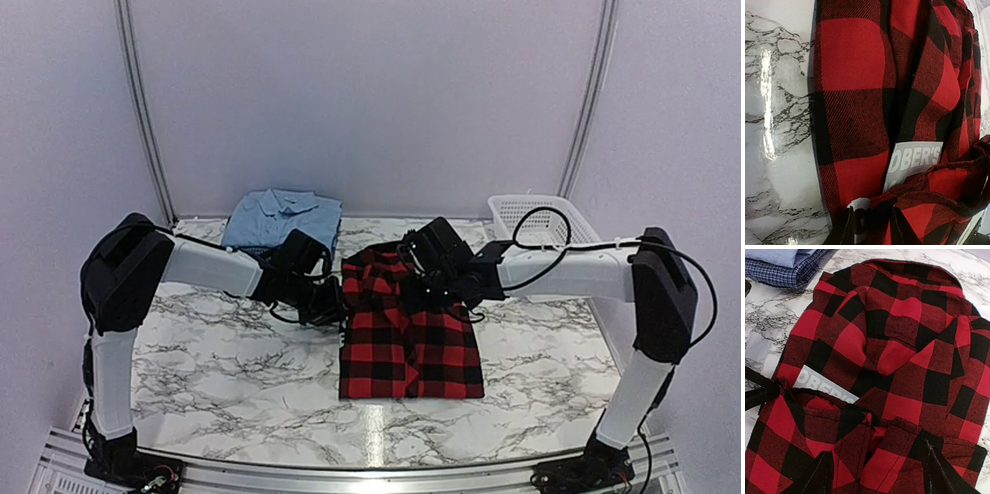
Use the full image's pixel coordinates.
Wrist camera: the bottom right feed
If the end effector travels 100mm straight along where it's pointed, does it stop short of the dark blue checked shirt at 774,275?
Yes.
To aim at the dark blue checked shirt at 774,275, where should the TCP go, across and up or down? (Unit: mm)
Left: 143mm, up: 122mm.
